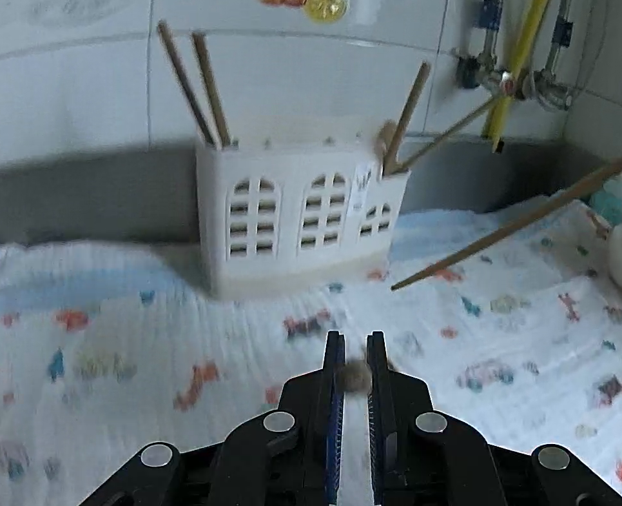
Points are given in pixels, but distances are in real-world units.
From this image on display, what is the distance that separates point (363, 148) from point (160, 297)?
220 mm

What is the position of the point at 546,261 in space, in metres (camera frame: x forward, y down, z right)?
(0.444, 0.012, 0.300)

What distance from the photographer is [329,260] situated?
368 millimetres

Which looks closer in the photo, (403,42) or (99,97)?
(99,97)

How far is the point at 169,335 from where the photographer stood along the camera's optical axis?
30.5 cm

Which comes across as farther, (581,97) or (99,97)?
(581,97)

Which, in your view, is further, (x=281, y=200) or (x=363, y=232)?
(x=363, y=232)

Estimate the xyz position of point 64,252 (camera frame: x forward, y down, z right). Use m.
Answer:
(0.331, 0.001, -0.241)

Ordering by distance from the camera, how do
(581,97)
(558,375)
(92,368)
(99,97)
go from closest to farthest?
(92,368) → (558,375) → (99,97) → (581,97)

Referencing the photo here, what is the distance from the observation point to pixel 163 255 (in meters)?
0.375

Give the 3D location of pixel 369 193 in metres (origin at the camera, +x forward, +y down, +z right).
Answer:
(0.346, -0.053, 0.051)

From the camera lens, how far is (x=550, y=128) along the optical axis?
560 mm

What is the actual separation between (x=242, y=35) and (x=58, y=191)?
0.766 feet

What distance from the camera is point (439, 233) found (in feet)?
1.593

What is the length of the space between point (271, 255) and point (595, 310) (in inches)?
14.07

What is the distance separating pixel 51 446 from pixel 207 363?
0.138m

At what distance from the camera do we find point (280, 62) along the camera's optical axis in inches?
14.56

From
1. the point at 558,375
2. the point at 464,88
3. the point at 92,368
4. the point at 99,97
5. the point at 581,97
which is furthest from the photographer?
the point at 581,97

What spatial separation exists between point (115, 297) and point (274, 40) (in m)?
0.288

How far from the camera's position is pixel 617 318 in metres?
0.348

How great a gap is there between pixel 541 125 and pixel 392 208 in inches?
14.98

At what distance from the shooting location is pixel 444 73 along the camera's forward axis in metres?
0.442

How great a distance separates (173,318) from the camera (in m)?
0.323
